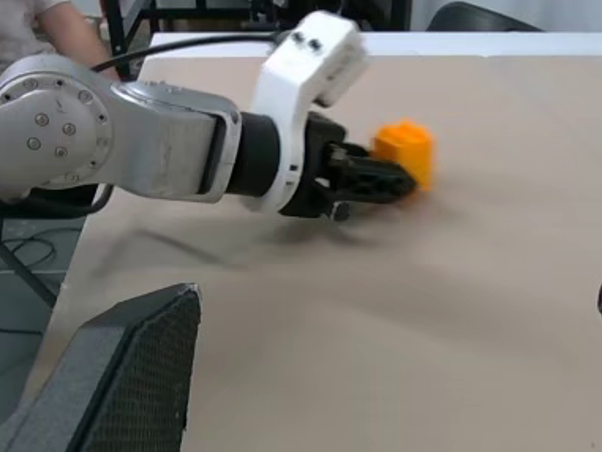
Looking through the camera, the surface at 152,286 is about 0.344 metres away.
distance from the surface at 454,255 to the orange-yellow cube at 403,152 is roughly 0.082 metres
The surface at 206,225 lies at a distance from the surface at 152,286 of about 0.065 metres.
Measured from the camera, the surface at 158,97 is 0.310 metres away.
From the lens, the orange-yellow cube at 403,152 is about 0.410 metres away.
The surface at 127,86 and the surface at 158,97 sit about 0.016 metres from each other.
